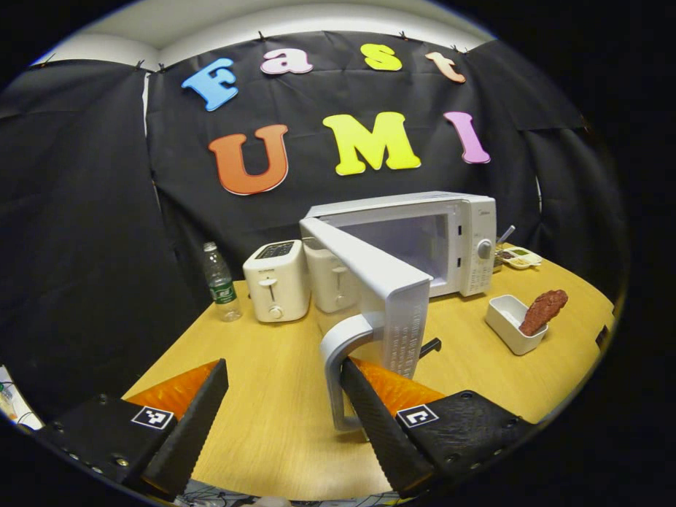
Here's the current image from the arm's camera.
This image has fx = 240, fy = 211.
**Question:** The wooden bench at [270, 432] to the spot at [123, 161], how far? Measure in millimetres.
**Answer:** 997

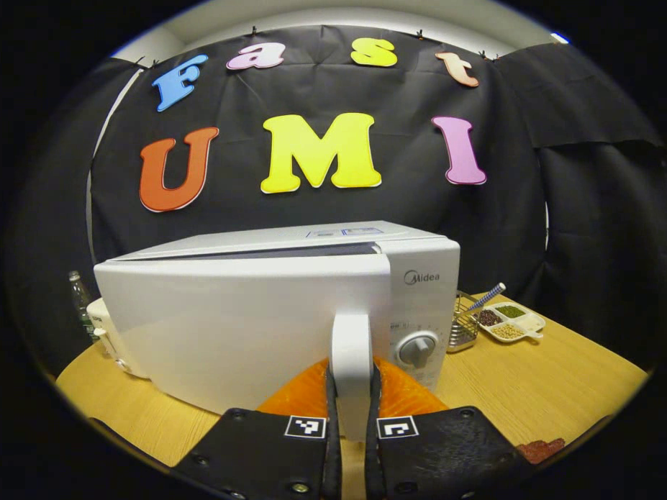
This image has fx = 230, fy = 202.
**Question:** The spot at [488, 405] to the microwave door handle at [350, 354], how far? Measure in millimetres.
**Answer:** 259

